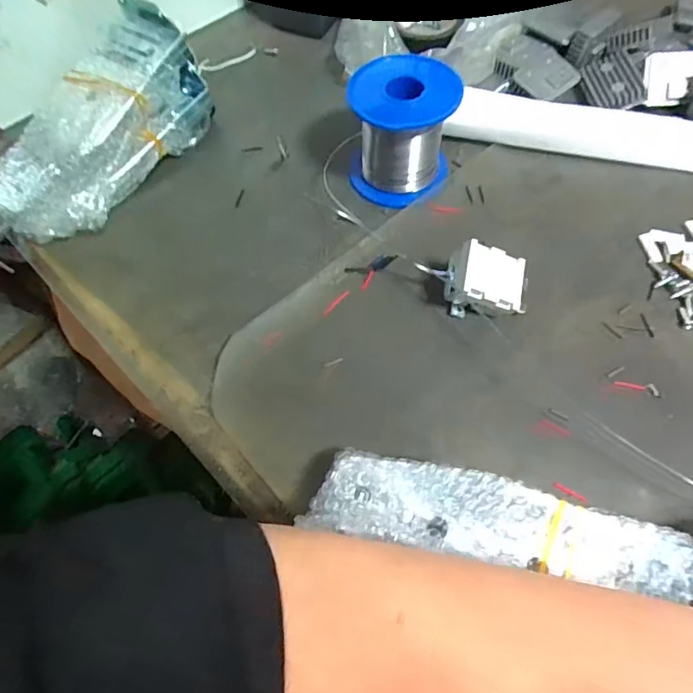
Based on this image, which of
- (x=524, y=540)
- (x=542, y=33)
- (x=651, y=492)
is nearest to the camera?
(x=524, y=540)

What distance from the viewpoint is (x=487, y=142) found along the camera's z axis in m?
0.349

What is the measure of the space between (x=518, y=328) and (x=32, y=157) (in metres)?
0.316

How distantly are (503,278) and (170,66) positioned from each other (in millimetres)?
250

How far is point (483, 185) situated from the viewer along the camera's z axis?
1.087ft

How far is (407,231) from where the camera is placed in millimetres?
312

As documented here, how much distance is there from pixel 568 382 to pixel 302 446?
143 millimetres

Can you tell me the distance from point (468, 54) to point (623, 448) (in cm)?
30.2

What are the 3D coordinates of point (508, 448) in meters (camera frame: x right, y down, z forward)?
(0.080, 0.051, 0.249)

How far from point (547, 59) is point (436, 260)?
7.74 inches

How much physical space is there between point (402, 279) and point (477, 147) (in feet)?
0.413

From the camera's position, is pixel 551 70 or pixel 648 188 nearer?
pixel 648 188

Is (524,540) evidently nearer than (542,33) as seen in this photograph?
Yes

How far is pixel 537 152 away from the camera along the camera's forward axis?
343 mm

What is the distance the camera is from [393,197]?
332mm

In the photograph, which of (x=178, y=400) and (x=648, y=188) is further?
(x=648, y=188)

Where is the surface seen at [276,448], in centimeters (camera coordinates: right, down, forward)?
(-3.5, 5.1, 24.8)

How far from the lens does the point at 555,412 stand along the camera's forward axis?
0.256 metres

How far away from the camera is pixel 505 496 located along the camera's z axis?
0.682 feet

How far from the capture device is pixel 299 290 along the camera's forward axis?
294 millimetres

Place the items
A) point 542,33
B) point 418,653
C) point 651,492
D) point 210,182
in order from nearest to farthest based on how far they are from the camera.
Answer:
point 418,653, point 651,492, point 210,182, point 542,33

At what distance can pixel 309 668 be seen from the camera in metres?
0.123

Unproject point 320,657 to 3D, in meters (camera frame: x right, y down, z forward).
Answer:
(-0.007, 0.078, 0.125)
